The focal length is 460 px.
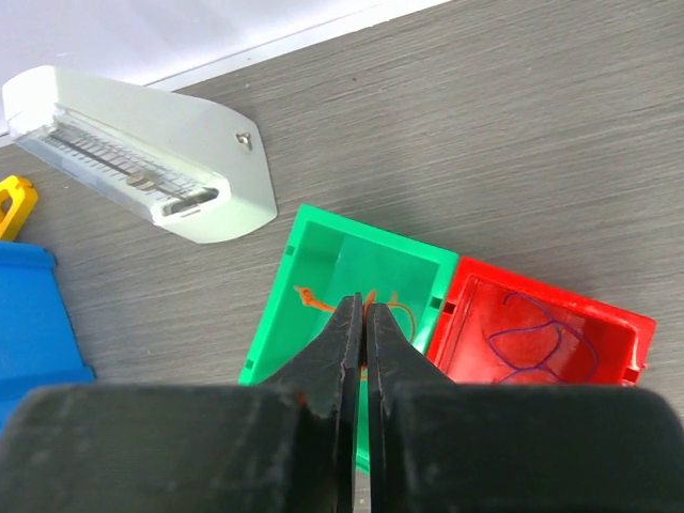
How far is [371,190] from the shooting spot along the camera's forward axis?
0.406 m

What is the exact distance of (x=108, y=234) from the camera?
0.505m

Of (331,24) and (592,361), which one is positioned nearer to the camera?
(592,361)

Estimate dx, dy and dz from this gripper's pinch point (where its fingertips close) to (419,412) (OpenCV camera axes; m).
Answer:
(-0.002, -0.006, -0.115)

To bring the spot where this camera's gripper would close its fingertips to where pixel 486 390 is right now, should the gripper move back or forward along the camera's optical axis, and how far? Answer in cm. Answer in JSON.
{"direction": "back", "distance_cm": 11.5}

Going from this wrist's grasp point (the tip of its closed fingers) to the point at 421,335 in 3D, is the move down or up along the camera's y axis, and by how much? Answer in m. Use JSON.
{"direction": "down", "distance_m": 0.034}

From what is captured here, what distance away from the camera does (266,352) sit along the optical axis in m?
0.347

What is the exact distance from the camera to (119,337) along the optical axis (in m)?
0.487

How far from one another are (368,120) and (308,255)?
14.4 centimetres

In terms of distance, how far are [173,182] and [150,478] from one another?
1.147 ft

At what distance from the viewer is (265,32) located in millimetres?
448

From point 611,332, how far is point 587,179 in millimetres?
122

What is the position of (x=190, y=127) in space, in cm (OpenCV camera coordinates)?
(-11.4, -9.8, 35.9)

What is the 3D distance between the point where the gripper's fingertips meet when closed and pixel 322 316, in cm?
26.2

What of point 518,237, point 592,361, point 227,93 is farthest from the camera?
point 227,93

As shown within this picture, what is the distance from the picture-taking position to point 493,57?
14.94 inches

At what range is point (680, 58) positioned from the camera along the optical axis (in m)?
0.330

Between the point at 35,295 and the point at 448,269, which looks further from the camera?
the point at 35,295

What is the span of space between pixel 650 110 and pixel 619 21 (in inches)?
3.03

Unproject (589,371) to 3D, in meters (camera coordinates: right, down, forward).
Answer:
(0.179, 0.083, 0.320)

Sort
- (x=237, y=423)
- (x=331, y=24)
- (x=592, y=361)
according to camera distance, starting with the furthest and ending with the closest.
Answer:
(x=331, y=24)
(x=592, y=361)
(x=237, y=423)

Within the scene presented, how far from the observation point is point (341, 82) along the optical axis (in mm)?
427

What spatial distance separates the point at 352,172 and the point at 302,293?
0.123 m

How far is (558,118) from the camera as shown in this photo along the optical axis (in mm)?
356

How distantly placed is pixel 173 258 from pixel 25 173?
0.238 meters

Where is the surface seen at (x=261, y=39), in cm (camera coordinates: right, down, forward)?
(-7.8, -21.1, 45.4)

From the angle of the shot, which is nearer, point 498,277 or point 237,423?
point 237,423
